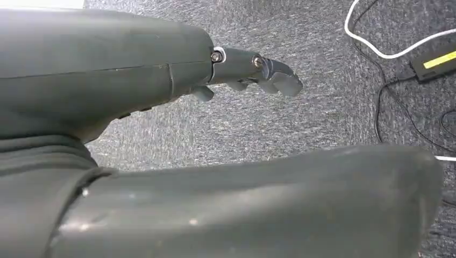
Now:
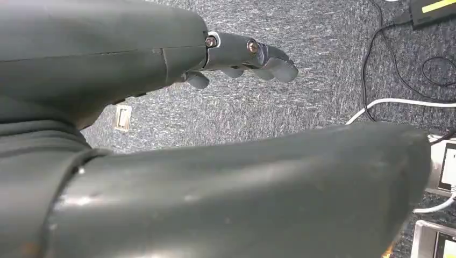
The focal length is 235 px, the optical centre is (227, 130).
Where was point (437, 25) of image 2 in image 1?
[443, 78]
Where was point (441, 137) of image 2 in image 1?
out of view
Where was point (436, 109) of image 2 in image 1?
out of view
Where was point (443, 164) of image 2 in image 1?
out of view
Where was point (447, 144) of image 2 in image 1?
out of view
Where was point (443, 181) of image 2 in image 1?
out of view
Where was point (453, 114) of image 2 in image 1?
out of view
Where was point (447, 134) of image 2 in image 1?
out of view
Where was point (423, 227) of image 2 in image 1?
out of view
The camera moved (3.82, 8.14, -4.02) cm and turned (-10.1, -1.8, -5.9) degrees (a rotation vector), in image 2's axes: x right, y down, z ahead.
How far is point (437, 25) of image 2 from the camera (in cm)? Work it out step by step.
Same point in image 1: (443, 78)
Lens distortion: small
Corrected for the turn = (443, 78) rotated by (10.1, 1.8, 5.9) degrees = (475, 55)
Disparity in x = 475 − 437 = 38 px
Pixels from centre = 475 − 227 = 248 px
Depth = (focal length × move right − pixels from centre × move ahead) / disparity = (235 × 3.82 − 248 × (-4.02)) / 38 = (897.7 − (-996.96)) / 38 = 1894.66 / 38 = 49.9 cm
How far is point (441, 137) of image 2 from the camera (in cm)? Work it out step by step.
Same point in image 1: out of view, so can't triangulate
Depth by eye ≈ 47.9 cm
